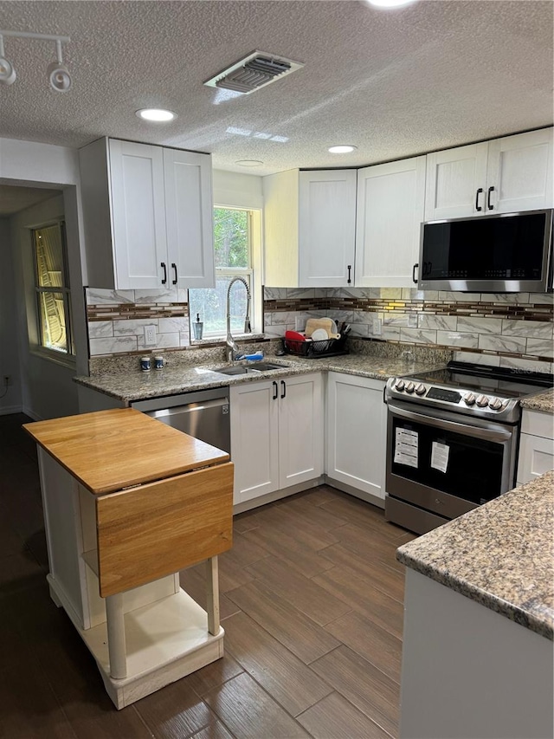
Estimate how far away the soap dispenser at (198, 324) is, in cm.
383.0
